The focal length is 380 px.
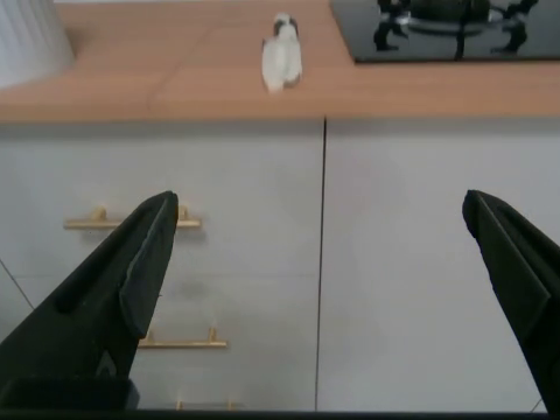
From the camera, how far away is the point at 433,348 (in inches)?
24.32

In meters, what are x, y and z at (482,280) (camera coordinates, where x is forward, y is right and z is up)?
(0.501, 0.273, -0.095)

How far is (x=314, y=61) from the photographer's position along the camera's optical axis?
1.369ft

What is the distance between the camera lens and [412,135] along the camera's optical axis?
1.189 ft

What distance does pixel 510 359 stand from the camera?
646mm

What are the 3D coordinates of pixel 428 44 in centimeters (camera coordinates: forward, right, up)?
(44.9, 17.9, 19.8)

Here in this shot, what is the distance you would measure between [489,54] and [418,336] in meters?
0.415

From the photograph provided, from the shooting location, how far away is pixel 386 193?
0.408m

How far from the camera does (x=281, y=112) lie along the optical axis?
34.4 centimetres

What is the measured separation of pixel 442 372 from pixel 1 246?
27.84 inches

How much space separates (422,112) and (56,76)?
1.181 ft

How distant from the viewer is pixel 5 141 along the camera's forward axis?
380mm

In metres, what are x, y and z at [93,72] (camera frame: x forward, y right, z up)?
(0.401, -0.192, 0.142)

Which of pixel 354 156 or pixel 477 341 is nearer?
pixel 354 156

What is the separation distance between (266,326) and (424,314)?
0.235m

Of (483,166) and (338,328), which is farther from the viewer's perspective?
(338,328)

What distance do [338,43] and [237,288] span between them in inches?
13.49

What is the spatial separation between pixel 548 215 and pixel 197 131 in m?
0.402

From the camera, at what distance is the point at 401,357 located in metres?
0.636

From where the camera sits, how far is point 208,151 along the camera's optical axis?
14.95 inches

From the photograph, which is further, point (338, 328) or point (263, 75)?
point (338, 328)
